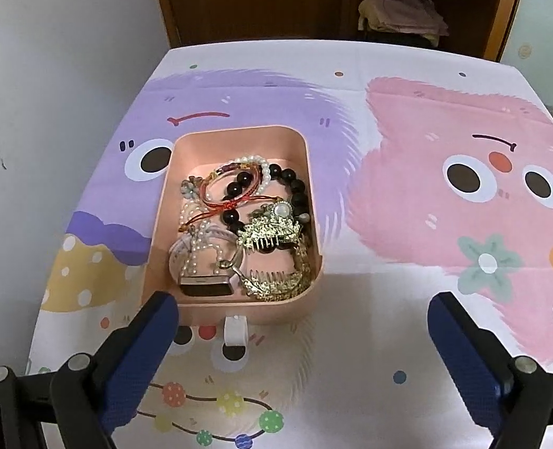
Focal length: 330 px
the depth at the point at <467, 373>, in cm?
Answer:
7.5 centimeters
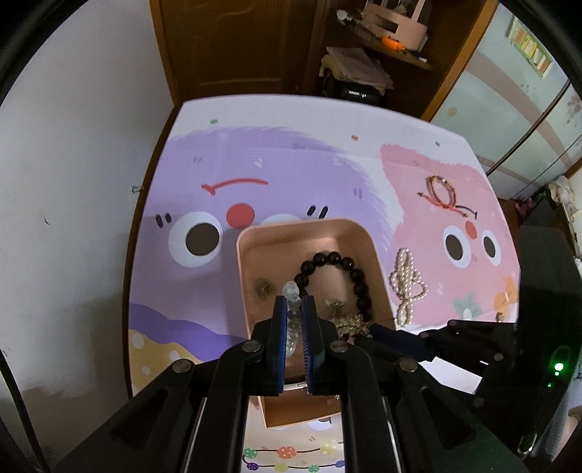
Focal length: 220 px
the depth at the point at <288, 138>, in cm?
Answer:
30.5 centimeters
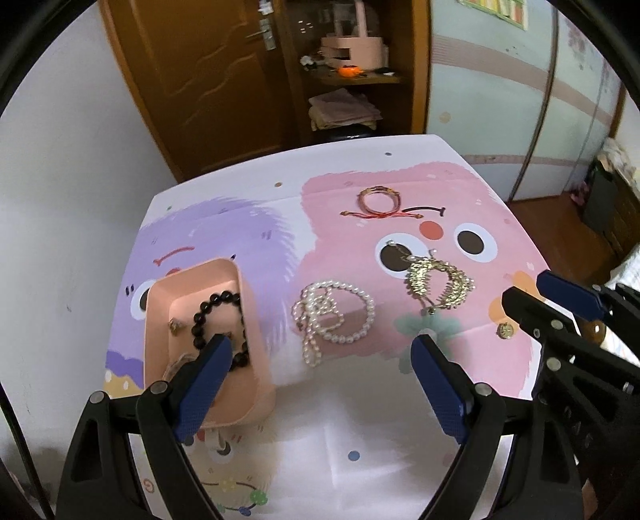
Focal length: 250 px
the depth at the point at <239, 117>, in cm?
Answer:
114.5 centimeters
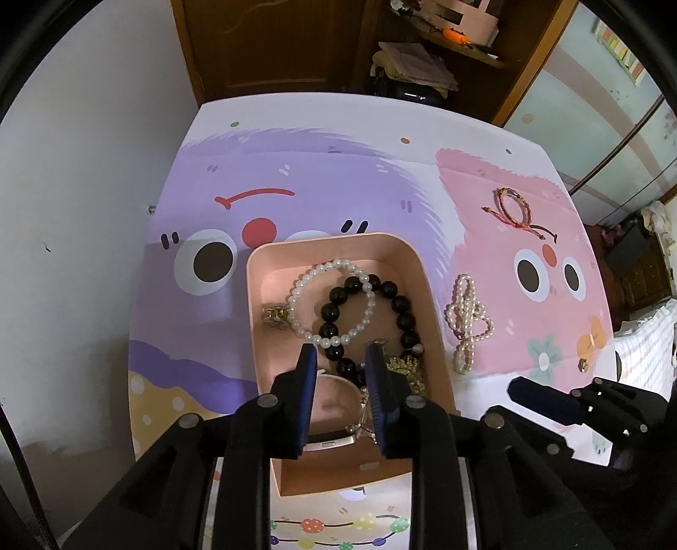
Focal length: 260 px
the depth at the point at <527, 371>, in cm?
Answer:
21.4 centimeters
